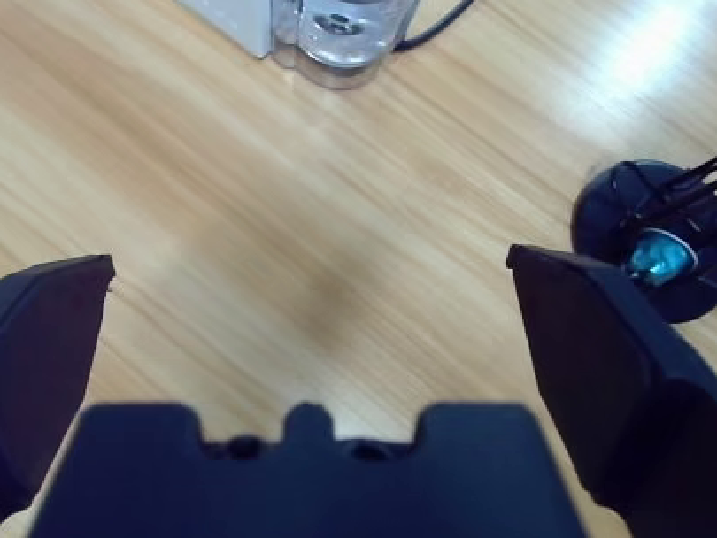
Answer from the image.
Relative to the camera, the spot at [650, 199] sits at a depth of 0.371 meters.
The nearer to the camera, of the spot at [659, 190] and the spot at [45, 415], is the spot at [45, 415].
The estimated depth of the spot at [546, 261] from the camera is 0.108 meters.
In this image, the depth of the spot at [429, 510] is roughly 0.049 meters.
